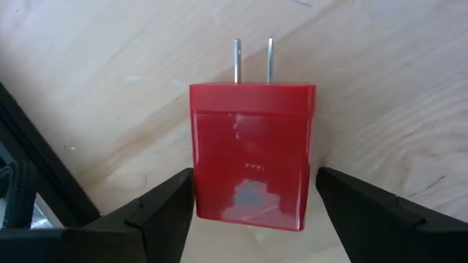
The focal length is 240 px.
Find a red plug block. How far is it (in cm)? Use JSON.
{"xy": [252, 117], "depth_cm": 8.6}
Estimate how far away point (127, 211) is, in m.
0.066
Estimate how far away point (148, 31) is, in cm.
10.8
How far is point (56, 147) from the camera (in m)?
0.137
